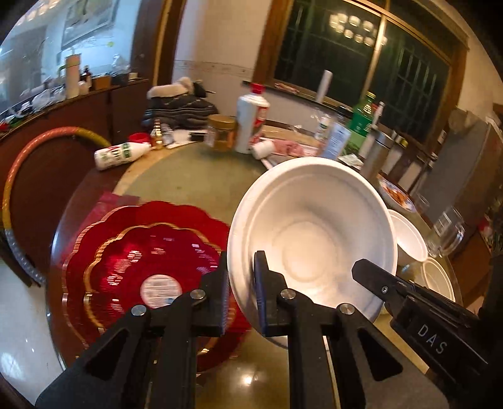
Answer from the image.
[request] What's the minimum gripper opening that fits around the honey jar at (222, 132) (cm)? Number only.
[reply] 7.5
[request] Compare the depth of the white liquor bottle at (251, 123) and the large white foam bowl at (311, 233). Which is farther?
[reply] white liquor bottle
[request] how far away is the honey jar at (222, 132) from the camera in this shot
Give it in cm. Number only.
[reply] 44.4
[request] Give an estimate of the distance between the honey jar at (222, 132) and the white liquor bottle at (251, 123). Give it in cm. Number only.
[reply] 7.7
